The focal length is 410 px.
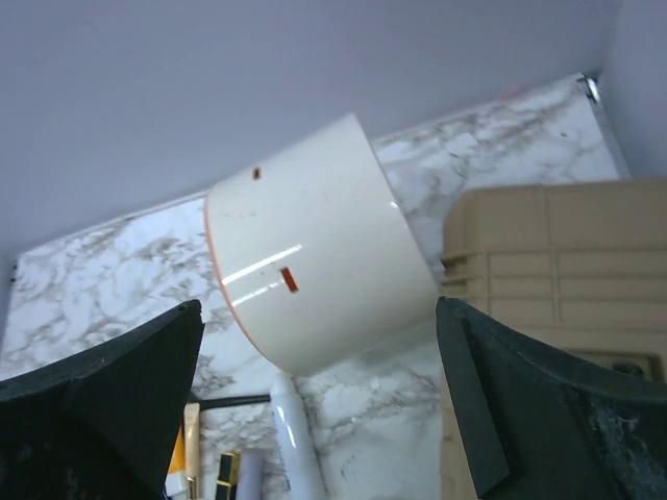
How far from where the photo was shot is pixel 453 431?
31.5 cm

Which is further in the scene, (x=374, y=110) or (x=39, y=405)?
(x=374, y=110)

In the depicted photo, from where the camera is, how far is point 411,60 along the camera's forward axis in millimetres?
513

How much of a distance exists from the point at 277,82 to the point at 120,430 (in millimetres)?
509

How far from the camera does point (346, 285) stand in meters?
0.334

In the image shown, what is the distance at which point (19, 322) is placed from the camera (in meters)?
0.821

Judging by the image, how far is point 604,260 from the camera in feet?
0.922

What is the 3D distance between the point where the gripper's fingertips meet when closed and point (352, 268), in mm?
182

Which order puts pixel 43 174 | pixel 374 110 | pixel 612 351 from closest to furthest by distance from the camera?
pixel 612 351 → pixel 374 110 → pixel 43 174

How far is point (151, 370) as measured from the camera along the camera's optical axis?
10.7 cm

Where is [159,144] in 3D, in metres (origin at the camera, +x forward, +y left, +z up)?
(0.620, 0.270, 0.166)

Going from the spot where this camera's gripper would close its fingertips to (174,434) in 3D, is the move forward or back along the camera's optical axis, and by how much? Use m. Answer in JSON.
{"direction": "back", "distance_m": 0.027}

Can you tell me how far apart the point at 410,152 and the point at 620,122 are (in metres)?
0.273

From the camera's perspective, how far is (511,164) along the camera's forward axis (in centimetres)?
55.0

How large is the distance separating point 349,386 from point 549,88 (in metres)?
0.494

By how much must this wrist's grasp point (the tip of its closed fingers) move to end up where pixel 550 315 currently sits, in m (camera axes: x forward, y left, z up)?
(0.135, -0.156, -0.024)

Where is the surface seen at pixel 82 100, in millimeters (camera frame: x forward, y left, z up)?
(521, 328, 197)

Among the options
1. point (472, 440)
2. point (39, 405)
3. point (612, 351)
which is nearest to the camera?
point (39, 405)

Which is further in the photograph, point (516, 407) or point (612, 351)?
point (612, 351)

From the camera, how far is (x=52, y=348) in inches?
30.06

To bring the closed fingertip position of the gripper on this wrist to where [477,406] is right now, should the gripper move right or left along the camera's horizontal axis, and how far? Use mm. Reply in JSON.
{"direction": "right", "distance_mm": 44}

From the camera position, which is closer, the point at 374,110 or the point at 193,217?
the point at 374,110

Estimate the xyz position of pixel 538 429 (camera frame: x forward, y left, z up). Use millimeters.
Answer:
(77, -38, -34)

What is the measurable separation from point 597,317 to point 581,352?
0.026m

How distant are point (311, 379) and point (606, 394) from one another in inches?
20.97

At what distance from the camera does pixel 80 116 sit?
547mm

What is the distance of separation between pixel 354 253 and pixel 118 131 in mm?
452
